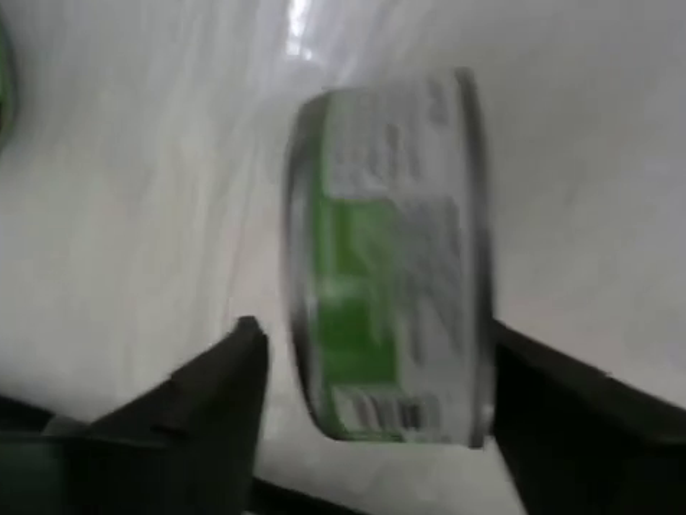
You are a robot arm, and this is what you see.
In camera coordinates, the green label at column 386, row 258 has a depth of 7.1cm.
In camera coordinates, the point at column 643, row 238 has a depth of 15.2cm.
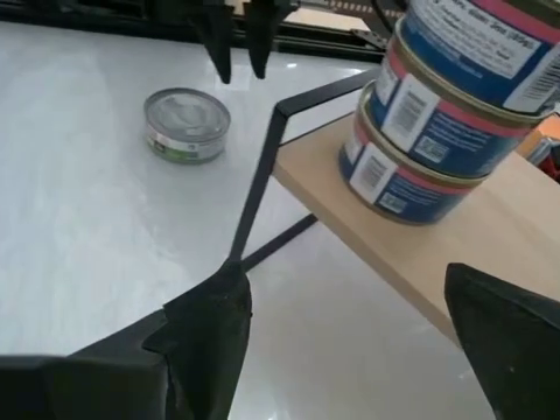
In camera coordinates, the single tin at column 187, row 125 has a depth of 41.5cm.
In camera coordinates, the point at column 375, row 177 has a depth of 20.2cm.
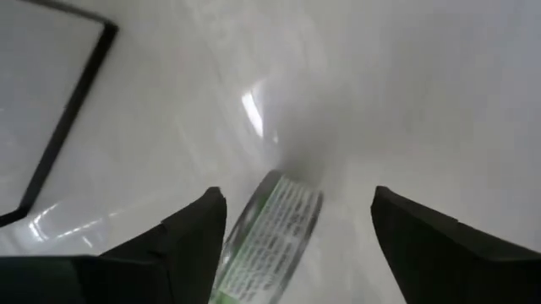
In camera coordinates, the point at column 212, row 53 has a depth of 18.6cm.
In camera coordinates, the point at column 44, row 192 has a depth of 24.2cm.
